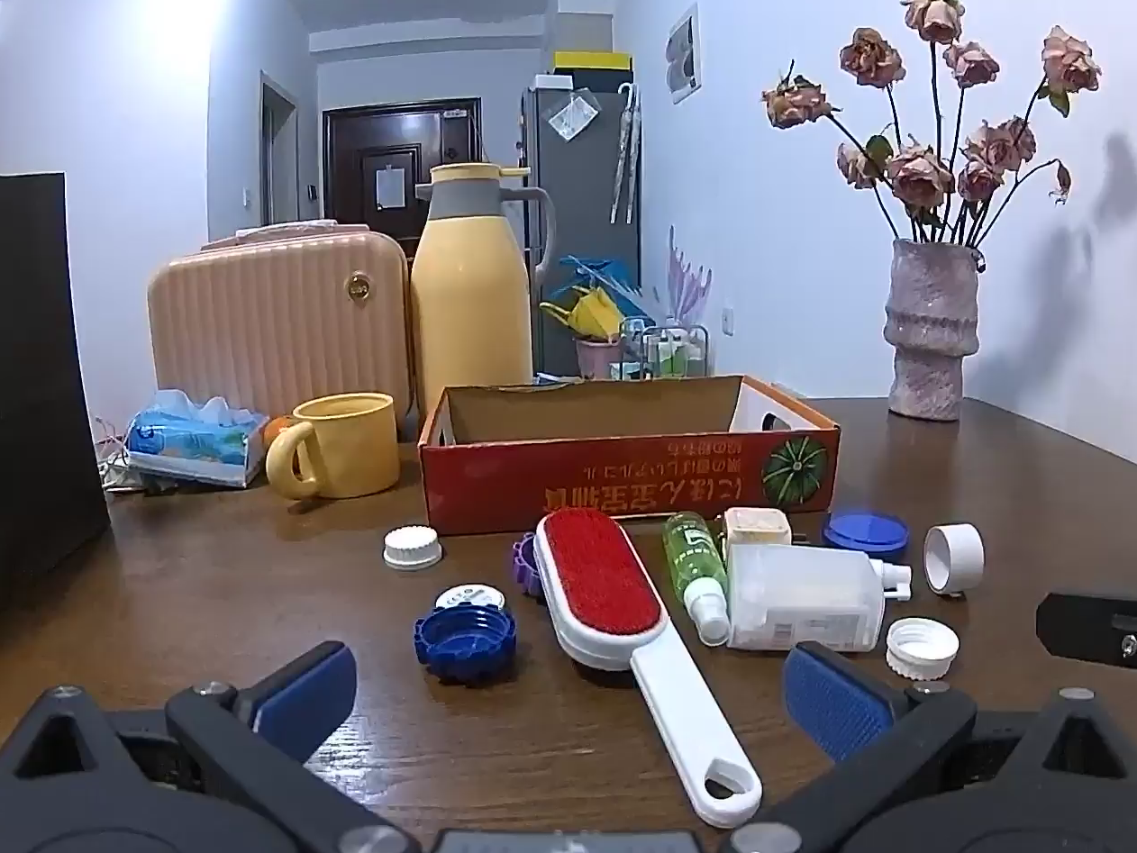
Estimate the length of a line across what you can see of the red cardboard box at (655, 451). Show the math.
Actual size ~ 32.4 cm
Edges: (420, 462), (838, 443)
Apparent size = sqrt((838 - 420)**2 + (462 - 443)**2) = 418 px
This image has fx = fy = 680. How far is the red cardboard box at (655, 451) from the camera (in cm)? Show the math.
Distance from the camera = focal length * actual size / apparent size = 680 * 32.4 / 418 = 52.7 cm
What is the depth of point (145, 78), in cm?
215.3
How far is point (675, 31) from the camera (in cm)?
224.1
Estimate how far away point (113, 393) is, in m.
2.586
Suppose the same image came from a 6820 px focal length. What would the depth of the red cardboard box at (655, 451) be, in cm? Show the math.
Distance from the camera = focal length * actual size / apparent size = 6820 * 32.4 / 418 = 528.6 cm
